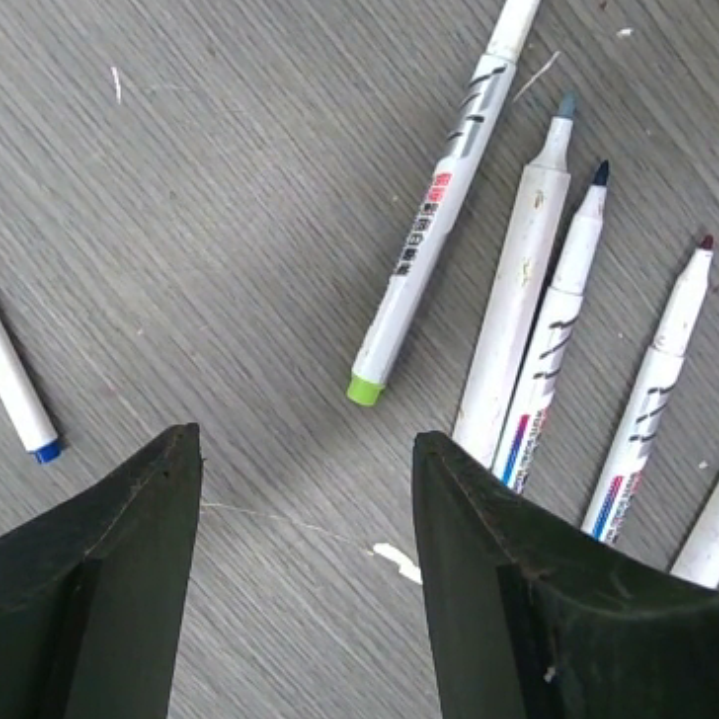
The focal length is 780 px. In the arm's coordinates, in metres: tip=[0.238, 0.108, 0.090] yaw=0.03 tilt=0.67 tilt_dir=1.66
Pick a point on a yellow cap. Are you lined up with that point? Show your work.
Yellow cap: pixel (362, 392)
Going straight down, the gripper lands at: (322, 357)
Gap right in the picture ≈ 0.012 m
Gap up in the picture ≈ -0.008 m
Picture right, in the arm's axes = (cos(yaw), sin(yaw)) = (cos(0.03), sin(0.03)) = (1.000, 0.030)
Picture up, in the arm's axes = (-sin(yaw), cos(yaw)) = (-0.030, 1.000)
Move = gap right * picture right + gap up * picture up = 0.012 * (1.000, 0.030) + (-0.008) * (-0.030, 1.000) = (0.012, -0.008) m
Goal = tip + move = (0.238, 0.108) + (0.012, -0.008) = (0.250, 0.100) m
Distance to move = sqrt(0.012^2 + (-0.008)^2) = 0.014 m
Lined up (within 0.02 m)? 0.014 < 0.02, so yes
